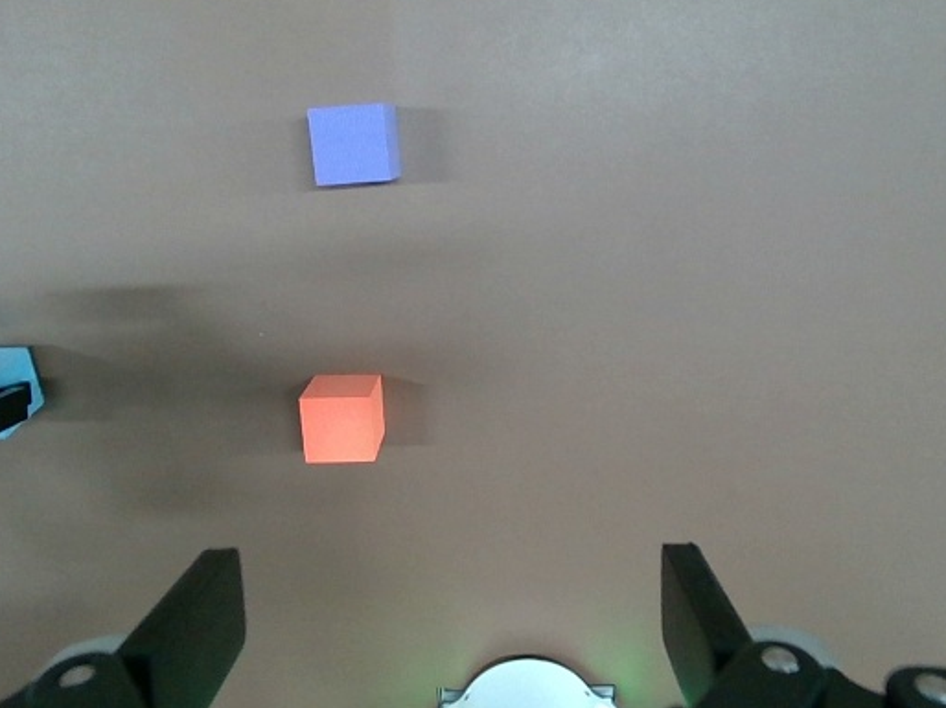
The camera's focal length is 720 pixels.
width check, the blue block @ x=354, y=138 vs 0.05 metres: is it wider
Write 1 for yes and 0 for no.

1

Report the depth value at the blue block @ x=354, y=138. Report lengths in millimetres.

The camera is 564 millimetres from the blue block @ x=354, y=138.

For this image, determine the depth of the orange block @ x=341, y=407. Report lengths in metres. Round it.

0.62 metres from the camera.

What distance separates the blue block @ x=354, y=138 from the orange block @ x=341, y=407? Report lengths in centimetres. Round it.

Estimated: 23 centimetres.

